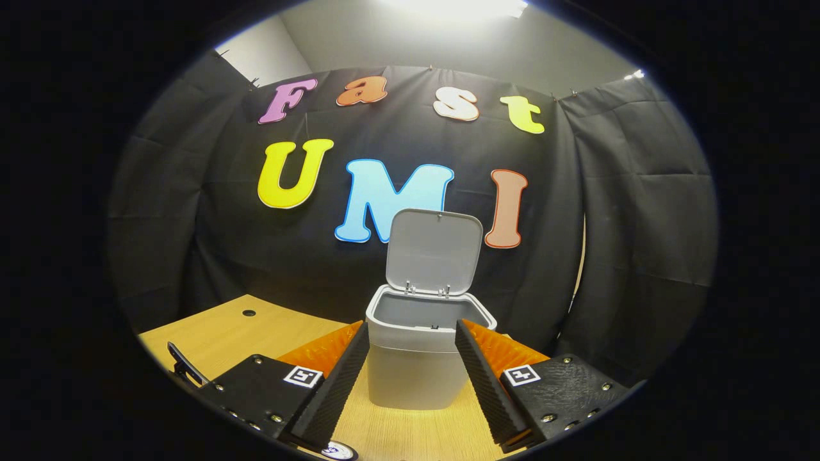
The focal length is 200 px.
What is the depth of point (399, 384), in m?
0.267
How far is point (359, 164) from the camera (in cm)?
61.2
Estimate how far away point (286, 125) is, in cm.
60.5
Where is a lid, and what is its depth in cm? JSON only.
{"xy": [434, 247], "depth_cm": 43.1}
